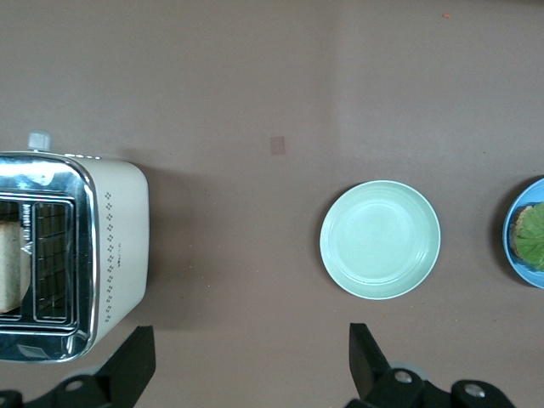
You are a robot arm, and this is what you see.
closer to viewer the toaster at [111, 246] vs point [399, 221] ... The toaster at [111, 246].
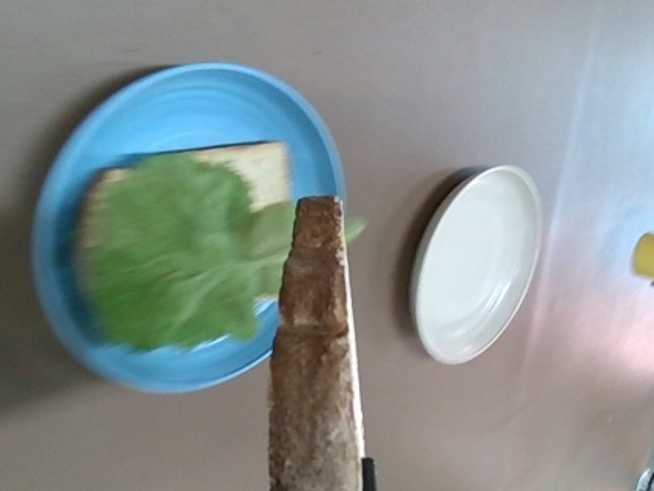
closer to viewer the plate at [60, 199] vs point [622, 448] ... The plate at [60, 199].
